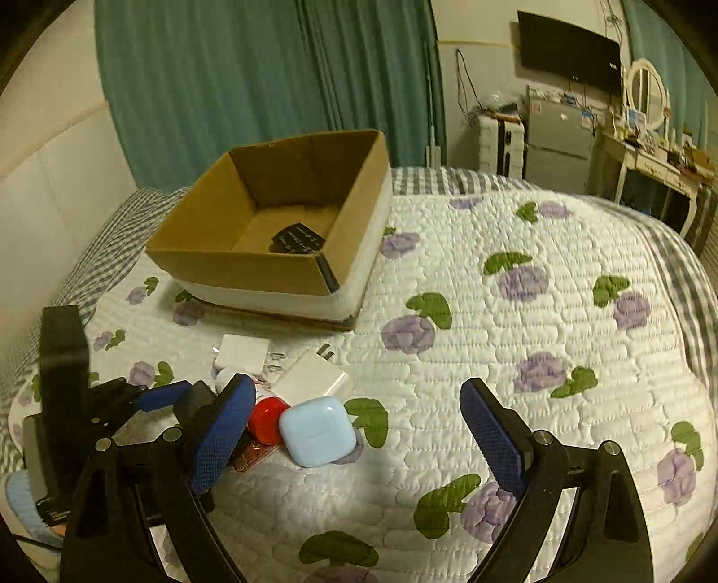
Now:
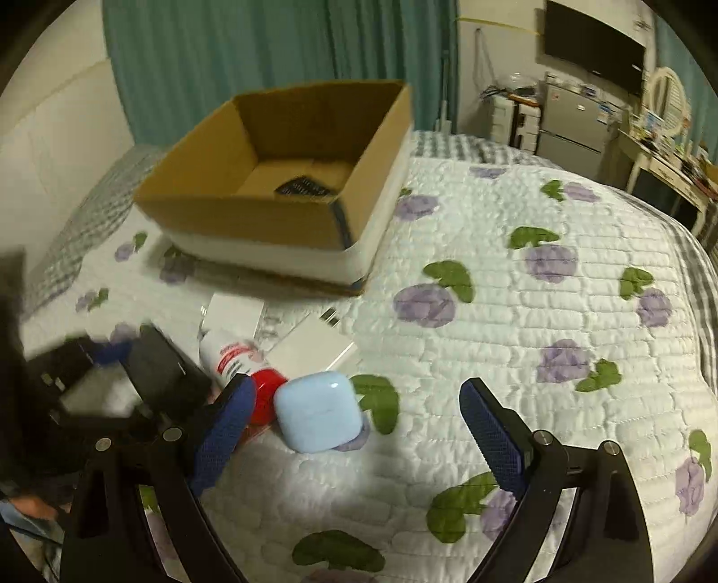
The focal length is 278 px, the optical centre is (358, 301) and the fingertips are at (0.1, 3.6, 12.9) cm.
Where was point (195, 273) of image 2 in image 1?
[206, 316]
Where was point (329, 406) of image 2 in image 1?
[327, 426]
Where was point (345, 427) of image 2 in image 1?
[342, 443]
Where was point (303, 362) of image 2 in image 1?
[304, 391]
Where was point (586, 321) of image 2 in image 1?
[561, 333]
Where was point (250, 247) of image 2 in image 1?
[253, 295]
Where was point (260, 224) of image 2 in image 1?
[259, 276]
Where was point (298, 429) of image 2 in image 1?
[301, 447]
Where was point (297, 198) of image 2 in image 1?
[289, 253]
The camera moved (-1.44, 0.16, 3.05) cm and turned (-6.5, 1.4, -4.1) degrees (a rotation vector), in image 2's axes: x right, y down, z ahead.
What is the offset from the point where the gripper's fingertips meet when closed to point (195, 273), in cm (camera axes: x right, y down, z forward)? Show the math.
In image 1: (206, 316)
Lens distortion: too large to triangulate
Estimated depth ≈ 26.8 cm
Right of the camera ≈ -18.0 cm
Down from the camera ≈ -3.1 cm
From the fingertips = (right, down, depth) - fingertips = (-18.0, -3.1, 26.8) - (0.1, 3.6, 12.9) = (-18.1, -6.7, 13.9) cm
Between the fingers? no
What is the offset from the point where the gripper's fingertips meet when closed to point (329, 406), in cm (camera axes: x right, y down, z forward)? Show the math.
In image 1: (327, 426)
Lens distortion: too large to triangulate
Estimated depth ≈ 14.6 cm
Right of the camera ≈ -1.6 cm
Down from the camera ≈ 5.9 cm
From the fingertips = (right, down, depth) - fingertips = (-1.6, 5.9, 14.6) - (0.1, 3.6, 12.9) = (-1.7, 2.3, 1.7) cm
Between the fingers? no
